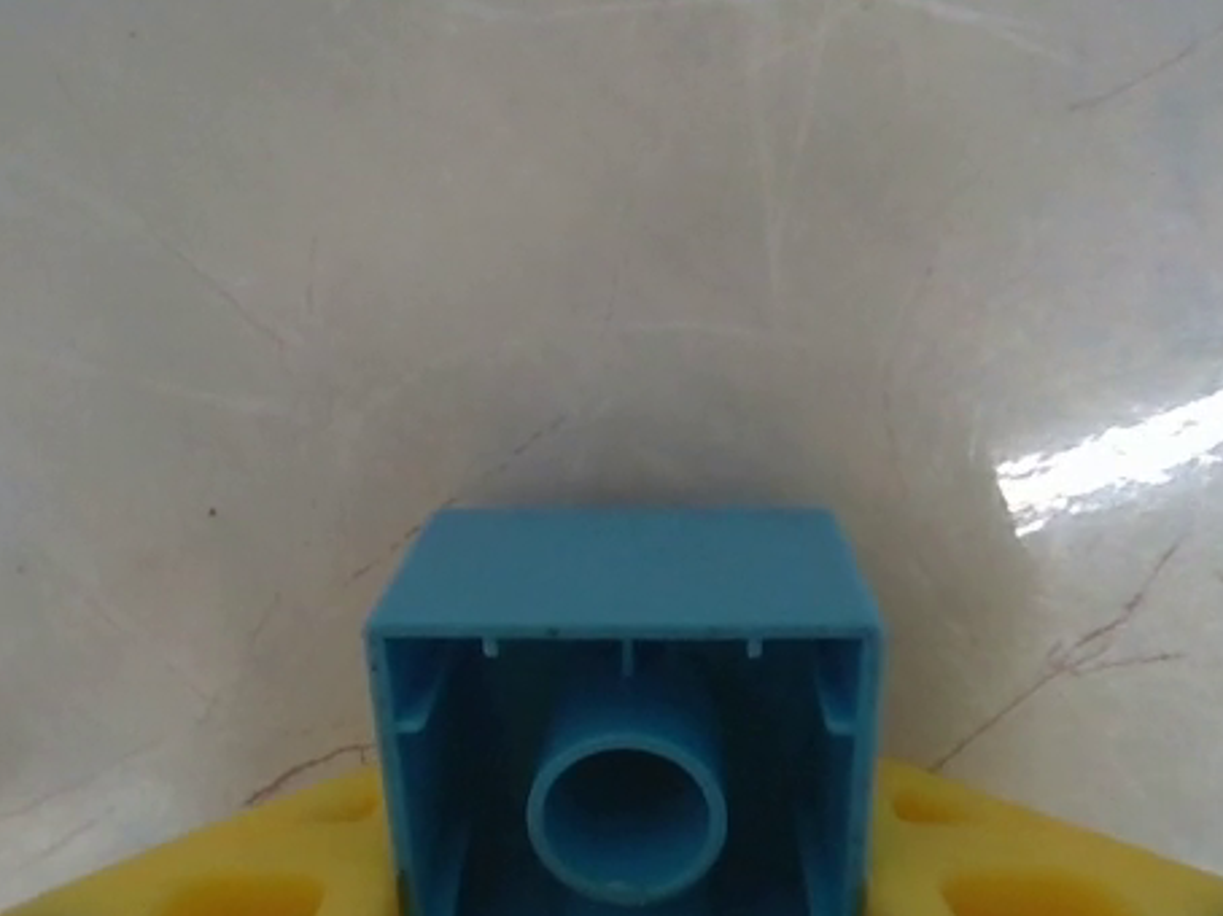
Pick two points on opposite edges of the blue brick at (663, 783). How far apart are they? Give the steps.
Physical size: about 3.0 cm
Endpoints: (386, 783), (871, 783)
Apparent size = 871 - 386 = 485 px
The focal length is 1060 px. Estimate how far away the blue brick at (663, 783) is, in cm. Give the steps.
Distance from the camera = focal length * physical size / apparent size = 1060 * 3.0 / 485 = 6.6 cm
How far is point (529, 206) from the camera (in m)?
0.08
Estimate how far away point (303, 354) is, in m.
0.08
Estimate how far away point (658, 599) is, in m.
0.07
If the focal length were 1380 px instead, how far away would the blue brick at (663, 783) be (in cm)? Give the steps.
Distance from the camera = focal length * physical size / apparent size = 1380 * 3.0 / 485 = 8.5 cm
